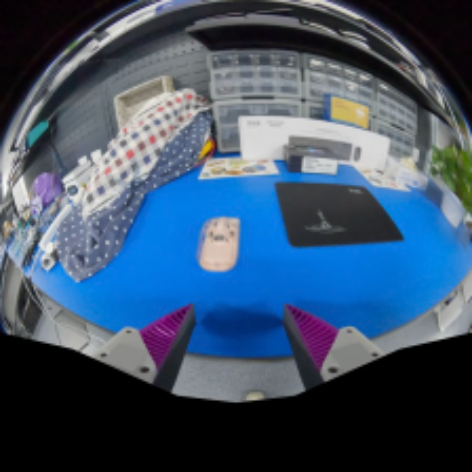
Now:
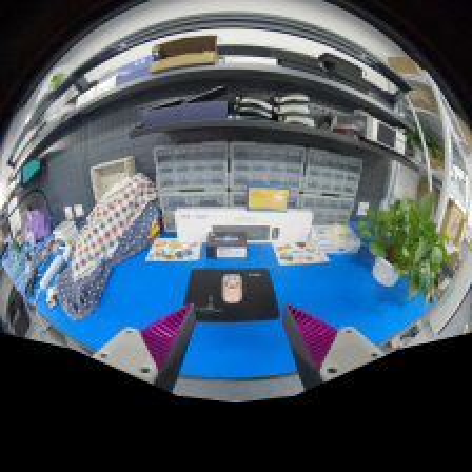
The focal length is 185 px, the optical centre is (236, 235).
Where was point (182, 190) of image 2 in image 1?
[245, 97]
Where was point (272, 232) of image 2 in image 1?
[354, 152]
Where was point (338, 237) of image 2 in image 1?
[412, 168]
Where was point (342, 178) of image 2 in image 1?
[404, 113]
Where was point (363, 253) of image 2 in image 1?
[430, 192]
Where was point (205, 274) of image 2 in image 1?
[298, 188]
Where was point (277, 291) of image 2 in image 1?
[386, 211]
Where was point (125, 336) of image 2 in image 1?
on the gripper
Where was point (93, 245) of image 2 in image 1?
[118, 162]
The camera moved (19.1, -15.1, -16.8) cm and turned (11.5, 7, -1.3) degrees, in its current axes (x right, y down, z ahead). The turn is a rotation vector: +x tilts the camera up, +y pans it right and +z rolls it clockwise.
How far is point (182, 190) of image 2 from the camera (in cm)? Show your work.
Same point in image 1: (245, 97)
Lens distortion: too large to triangulate
Estimated depth ≈ 70.0 cm
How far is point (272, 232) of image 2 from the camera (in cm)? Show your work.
Same point in image 1: (354, 152)
Lens distortion: too large to triangulate
Estimated depth ≈ 72.8 cm
